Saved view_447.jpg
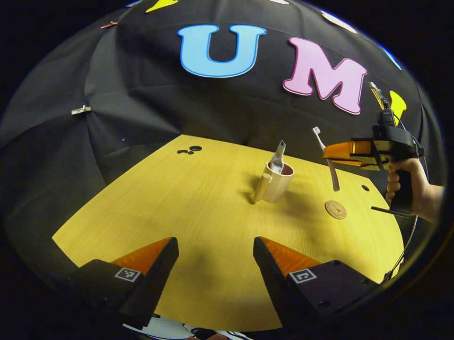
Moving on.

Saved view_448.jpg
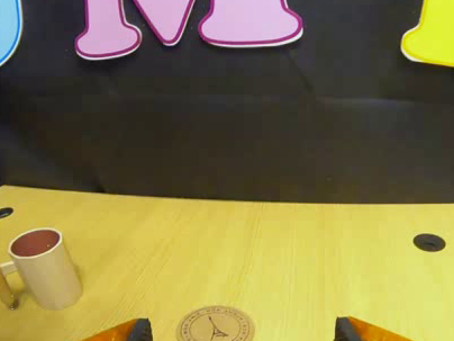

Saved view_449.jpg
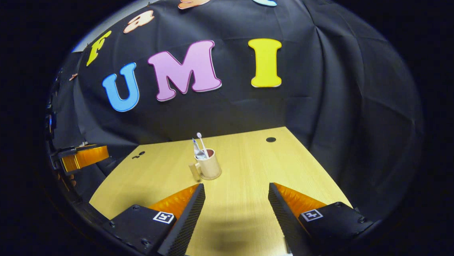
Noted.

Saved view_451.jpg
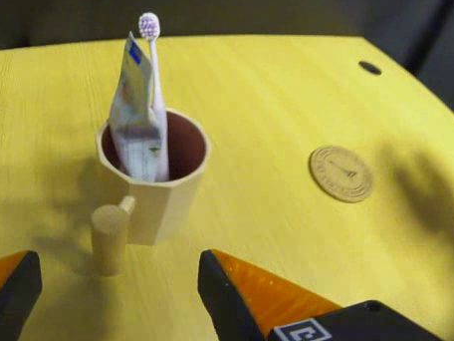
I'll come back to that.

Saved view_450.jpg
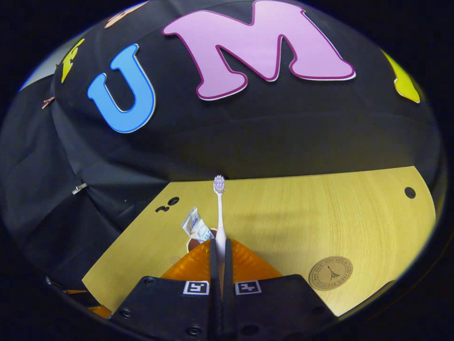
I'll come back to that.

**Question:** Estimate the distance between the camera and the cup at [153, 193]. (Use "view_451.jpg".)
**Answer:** Approximately 18.2 cm

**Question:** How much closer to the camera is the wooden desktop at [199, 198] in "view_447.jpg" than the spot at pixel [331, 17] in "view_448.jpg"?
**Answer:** 9.6 cm

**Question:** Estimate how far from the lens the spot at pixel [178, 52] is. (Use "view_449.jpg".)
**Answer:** Approximately 49.8 cm

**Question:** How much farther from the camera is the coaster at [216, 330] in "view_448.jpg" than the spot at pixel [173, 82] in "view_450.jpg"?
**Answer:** 8.9 cm

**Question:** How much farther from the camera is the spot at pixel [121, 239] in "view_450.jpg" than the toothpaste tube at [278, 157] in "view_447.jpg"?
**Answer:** 6.0 cm

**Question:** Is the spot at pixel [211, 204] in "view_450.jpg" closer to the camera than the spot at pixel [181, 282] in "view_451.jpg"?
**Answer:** No

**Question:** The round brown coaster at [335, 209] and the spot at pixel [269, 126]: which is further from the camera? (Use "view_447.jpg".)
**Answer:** The spot at pixel [269, 126]

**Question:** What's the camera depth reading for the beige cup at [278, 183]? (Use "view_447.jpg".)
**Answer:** Approximately 35.1 cm

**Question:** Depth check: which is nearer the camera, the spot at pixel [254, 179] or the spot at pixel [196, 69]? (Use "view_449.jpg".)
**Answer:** The spot at pixel [254, 179]

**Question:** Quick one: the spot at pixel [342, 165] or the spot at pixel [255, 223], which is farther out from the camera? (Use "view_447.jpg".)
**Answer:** The spot at pixel [342, 165]

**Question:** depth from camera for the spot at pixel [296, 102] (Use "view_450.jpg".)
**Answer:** Approximately 27.4 cm

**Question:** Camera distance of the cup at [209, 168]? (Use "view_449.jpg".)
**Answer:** Approximately 43.3 cm

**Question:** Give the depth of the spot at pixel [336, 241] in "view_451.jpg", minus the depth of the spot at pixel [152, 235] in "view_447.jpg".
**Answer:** 5.7 cm

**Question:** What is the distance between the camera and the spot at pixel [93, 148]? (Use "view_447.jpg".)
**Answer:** Approximately 46.8 cm

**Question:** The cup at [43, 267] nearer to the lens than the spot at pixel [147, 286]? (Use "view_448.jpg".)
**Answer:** Yes

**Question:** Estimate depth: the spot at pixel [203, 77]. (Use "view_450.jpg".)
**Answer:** Approximately 27.0 cm

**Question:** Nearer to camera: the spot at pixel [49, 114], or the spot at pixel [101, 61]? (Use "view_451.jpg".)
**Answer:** The spot at pixel [49, 114]

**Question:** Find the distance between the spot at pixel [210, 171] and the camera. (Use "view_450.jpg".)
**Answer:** Approximately 52.9 cm

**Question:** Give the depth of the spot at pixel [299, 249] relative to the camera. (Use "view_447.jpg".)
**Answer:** Approximately 25.8 cm

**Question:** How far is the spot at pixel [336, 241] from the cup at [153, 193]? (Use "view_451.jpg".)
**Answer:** Approximately 20.7 cm

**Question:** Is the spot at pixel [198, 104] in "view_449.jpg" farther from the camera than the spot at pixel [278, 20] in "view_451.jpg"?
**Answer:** Yes

